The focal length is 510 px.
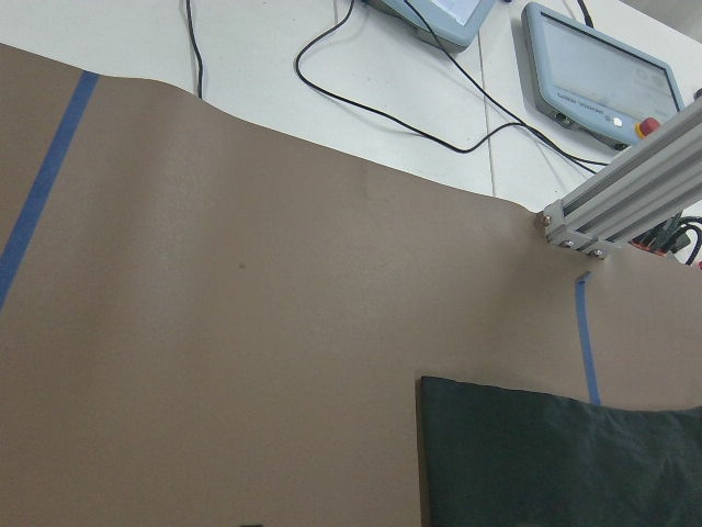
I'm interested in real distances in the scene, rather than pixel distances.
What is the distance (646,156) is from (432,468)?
0.261m

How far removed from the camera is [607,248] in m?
0.438

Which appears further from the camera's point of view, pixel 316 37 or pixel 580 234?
pixel 316 37

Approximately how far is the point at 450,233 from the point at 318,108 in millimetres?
239

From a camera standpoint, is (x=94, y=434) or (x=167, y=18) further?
(x=167, y=18)

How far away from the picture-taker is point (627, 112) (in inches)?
29.37

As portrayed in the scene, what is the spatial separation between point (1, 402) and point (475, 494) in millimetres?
264

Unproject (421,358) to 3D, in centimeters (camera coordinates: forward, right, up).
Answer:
(34.4, 4.7, -6.2)

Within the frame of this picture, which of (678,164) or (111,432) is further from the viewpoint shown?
(678,164)

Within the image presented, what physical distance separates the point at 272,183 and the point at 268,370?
132 millimetres

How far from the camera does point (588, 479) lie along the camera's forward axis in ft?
1.148

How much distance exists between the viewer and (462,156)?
0.612 meters

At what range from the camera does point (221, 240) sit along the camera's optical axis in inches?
12.74

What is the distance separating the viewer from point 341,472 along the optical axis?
29.1 centimetres

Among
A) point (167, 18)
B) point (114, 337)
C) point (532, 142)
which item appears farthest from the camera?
point (532, 142)

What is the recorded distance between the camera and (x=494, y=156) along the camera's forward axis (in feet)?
2.082

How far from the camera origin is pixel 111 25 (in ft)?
1.634

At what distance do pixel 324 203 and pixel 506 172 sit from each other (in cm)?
34.3

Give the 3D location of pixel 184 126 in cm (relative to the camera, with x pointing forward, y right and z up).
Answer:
(34.8, -11.4, 9.5)

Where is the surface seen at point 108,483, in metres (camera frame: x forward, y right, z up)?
(0.245, -0.117, -0.105)

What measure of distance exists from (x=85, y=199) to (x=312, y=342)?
0.522 ft

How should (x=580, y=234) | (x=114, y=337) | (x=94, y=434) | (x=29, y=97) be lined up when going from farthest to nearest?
(x=580, y=234) > (x=29, y=97) > (x=114, y=337) > (x=94, y=434)

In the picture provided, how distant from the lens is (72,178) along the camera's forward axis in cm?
30.3
